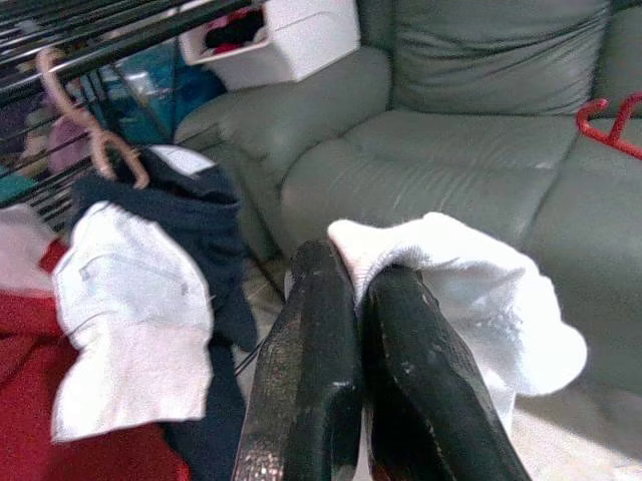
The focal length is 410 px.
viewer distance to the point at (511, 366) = 0.09 metres
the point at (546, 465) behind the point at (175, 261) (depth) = 0.39 metres
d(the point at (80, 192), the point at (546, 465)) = 0.88 metres
